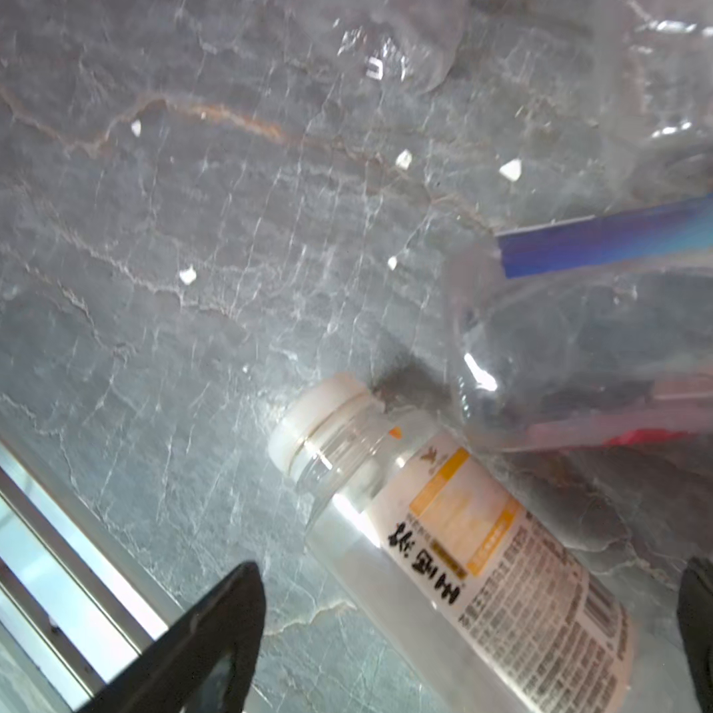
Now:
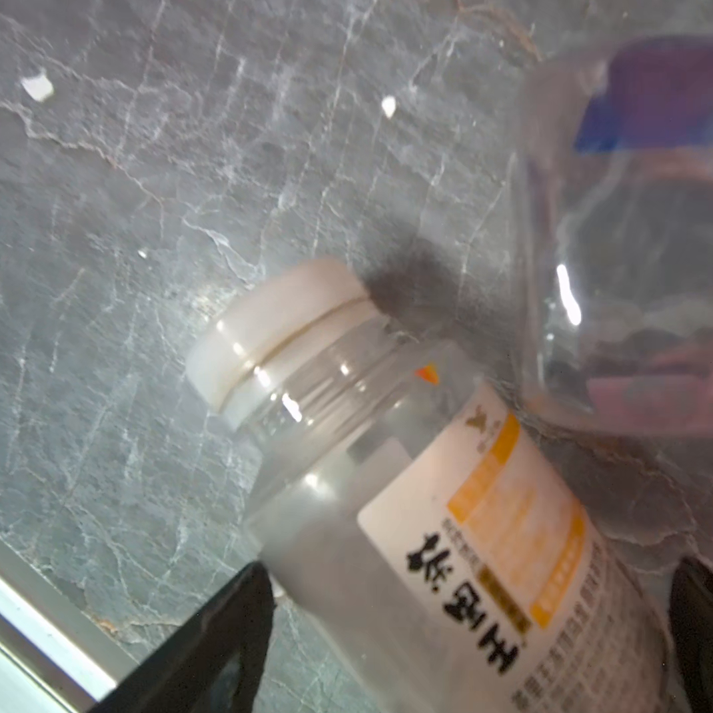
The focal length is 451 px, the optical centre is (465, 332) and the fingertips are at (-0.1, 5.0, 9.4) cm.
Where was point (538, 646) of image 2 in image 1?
[473, 586]
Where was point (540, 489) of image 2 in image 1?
[475, 494]
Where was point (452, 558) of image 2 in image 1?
[414, 536]
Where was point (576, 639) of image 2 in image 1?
[499, 582]
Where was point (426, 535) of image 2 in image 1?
[398, 524]
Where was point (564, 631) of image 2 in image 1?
[490, 577]
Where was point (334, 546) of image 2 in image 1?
[347, 539]
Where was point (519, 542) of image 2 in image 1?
[458, 525]
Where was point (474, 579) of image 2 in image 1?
[428, 547]
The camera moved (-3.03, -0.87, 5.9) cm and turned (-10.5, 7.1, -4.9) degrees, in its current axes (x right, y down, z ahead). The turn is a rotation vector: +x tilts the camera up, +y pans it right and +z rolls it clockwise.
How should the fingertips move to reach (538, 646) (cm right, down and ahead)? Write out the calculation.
In image 1: (473, 586)
Lens distortion: small
Without the rotation = (473, 586) rotated by (10.5, -7.1, 4.9) degrees = (402, 485)
Disparity in y = 485 − 646 = -161 px
Pixels from centre = 485 − 332 = 153 px
Depth = (focal length × move down − pixels from centre × move ahead) / disparity = (451 × (-0.87) − 153 × 5.9) / (-161) = (-392.37 − 902.7) / (-161) = -1295.07 / (-161) = 8.0 cm
Right of the camera ≈ 1.3 cm
Down from the camera ≈ 5.3 cm
From the fingertips = (right, down, depth) − fingertips = (1.3, 5.3, 8.0) − (-0.1, 5.0, 9.4) = (1.4, 0.3, -1.4) cm
Between the fingers? yes
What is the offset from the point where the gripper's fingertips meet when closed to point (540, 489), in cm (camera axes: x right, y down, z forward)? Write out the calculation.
In image 1: (475, 494)
Lens distortion: small
Without the rotation = (475, 494) rotated by (10.5, -7.1, 4.9) degrees = (410, 404)
Disparity in x = 410 − 540 = -130 px
Pixels from centre = 410 − 465 = -55 px
Depth = (focal length × move right − pixels from centre × move ahead) / disparity = (451 × (-3.03) − (-55) × 5.9) / (-130) = (-1366.53 − (-324.5)) / (-130) = -1042.03 / (-130) = 8.0 cm
Right of the camera ≈ 1.3 cm
Down from the camera ≈ 2.6 cm
From the fingertips = (right, down, depth) − fingertips = (1.3, 2.6, 8.0) − (-0.1, 5.0, 9.4) = (1.4, -2.4, -1.4) cm
Between the fingers? no
